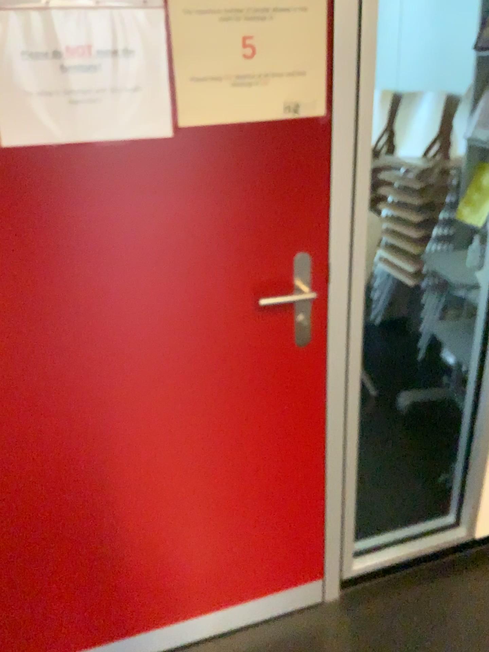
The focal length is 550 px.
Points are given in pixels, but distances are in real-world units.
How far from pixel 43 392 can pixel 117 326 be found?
21cm

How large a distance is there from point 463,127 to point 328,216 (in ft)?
5.63

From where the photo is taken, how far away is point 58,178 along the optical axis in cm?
101

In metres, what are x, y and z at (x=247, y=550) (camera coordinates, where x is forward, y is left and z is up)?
(1.52, -0.01, -0.64)

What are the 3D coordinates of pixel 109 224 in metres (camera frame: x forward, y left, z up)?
(1.07, 0.26, 0.18)

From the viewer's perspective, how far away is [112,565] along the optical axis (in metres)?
1.40

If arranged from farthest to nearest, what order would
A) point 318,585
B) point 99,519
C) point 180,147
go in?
point 318,585 > point 99,519 > point 180,147

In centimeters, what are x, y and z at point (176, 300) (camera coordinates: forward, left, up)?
(117, 14, 4)

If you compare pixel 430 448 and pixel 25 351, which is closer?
pixel 25 351

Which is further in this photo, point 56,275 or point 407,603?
point 407,603

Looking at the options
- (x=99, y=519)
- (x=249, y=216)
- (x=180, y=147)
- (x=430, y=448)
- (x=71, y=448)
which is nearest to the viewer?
(x=180, y=147)

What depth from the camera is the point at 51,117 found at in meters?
0.97

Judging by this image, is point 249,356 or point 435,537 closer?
point 249,356

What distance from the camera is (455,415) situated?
98.4 inches

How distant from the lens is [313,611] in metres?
1.67

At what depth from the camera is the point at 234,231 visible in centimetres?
115

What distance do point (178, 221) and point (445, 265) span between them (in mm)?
1895

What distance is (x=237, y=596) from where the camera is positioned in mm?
1579

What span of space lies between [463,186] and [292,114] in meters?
1.83

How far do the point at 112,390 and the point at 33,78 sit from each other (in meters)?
0.63

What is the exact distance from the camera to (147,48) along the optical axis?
0.97 metres

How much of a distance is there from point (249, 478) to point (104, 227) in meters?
0.75

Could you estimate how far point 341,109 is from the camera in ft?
3.67
